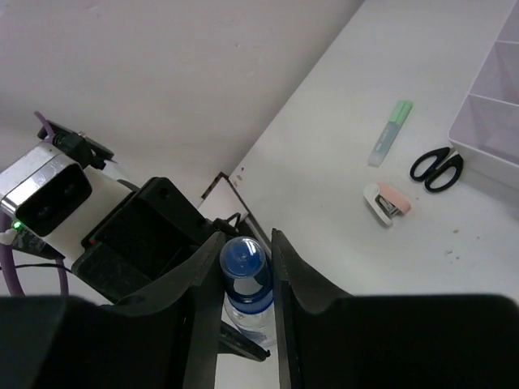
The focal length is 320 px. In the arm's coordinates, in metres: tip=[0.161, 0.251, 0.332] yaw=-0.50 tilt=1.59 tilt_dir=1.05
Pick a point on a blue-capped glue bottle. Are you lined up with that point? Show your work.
Blue-capped glue bottle: at (246, 267)
Where the gripper would land if lowered straight down: (470, 363)
Gap right in the image ≈ 0.012 m (measured in the arm's xy plane; from this camera angle, the point appears left of the landing spot)
Gap up in the image ≈ -0.026 m (measured in the arm's xy plane; from this camera angle, the point appears above the landing spot)
Image right, in the arm's axes = (cos(yaw), sin(yaw)) = (cos(-0.50), sin(-0.50)) = (0.878, -0.479)
Image up, in the arm's axes = (-sin(yaw), cos(yaw)) = (0.479, 0.878)
Move = gap right · image right + gap up · image up = 0.012 · (0.878, -0.479) + (-0.026) · (0.479, 0.878) = (-0.002, -0.029) m
Goal = tip + move = (0.161, 0.251) + (-0.002, -0.029) = (0.159, 0.222) m
Distance to move = √((-0.002)² + (-0.029)²) = 0.029 m
Lined up (within 0.02 m)? 0.029 ≥ 0.02, so no
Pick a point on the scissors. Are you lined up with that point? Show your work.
Scissors: at (442, 164)
Where the gripper would land if lowered straight down: (470, 363)
Gap right in the image ≈ 0.064 m (measured in the arm's xy plane; from this camera angle, the point appears left of the landing spot)
Gap up in the image ≈ 0.232 m
Image right, in the arm's axes = (cos(yaw), sin(yaw)) = (cos(-0.50), sin(-0.50)) = (0.878, -0.479)
Image up, in the arm's axes = (-sin(yaw), cos(yaw)) = (0.479, 0.878)
Move = gap right · image right + gap up · image up = 0.064 · (0.878, -0.479) + 0.232 · (0.479, 0.878) = (0.167, 0.173) m
Goal = tip + move = (0.161, 0.251) + (0.167, 0.173) = (0.328, 0.424) m
Distance to move = √(0.167² + 0.173²) = 0.240 m
Lined up (within 0.02 m)? 0.240 ≥ 0.02, so no
